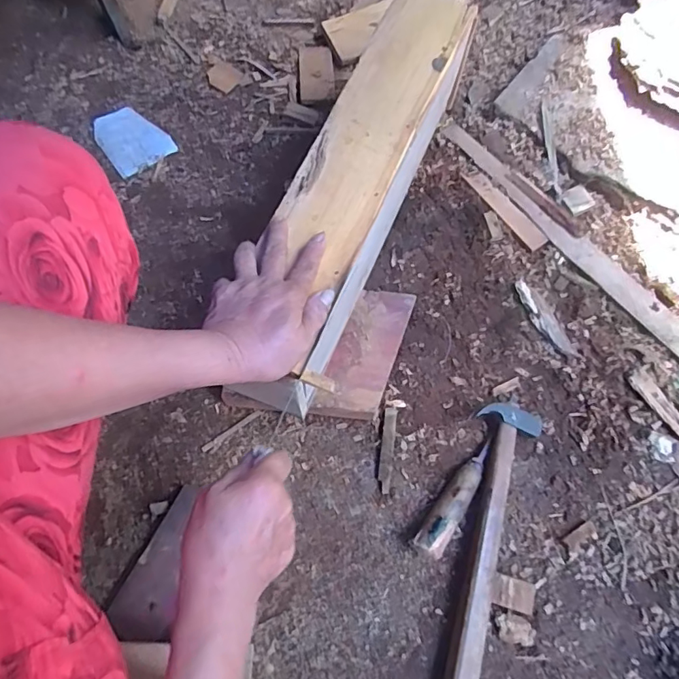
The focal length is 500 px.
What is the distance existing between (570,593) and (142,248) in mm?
676

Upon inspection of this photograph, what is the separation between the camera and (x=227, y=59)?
831mm

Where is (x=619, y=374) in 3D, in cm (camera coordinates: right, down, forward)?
(35.9, 4.5, 64.9)

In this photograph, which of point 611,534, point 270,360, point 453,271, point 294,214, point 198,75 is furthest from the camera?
point 198,75

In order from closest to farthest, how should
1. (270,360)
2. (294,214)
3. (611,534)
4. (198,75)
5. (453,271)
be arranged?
1. (270,360)
2. (294,214)
3. (611,534)
4. (453,271)
5. (198,75)

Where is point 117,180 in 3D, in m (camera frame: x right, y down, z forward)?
(-0.326, -0.235, 0.735)

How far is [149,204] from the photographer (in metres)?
0.718

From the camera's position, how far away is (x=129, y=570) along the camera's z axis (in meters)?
0.545

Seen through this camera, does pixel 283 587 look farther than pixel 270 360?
Yes

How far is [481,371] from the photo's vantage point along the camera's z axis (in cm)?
65.1

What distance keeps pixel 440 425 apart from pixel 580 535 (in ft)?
0.659

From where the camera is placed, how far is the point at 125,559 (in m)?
0.554

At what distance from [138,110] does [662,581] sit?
950mm

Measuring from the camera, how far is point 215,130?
2.528 feet

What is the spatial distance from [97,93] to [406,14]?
0.505 m

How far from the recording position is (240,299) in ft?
1.327

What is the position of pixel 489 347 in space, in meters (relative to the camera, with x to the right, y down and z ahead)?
(0.196, 0.010, 0.663)

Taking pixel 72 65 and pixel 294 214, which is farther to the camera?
pixel 72 65

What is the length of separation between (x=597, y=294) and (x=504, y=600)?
1.377 ft

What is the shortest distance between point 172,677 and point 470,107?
2.701 feet

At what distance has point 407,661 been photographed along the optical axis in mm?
533

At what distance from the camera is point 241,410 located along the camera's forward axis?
616mm

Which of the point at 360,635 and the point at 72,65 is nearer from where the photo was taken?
the point at 360,635
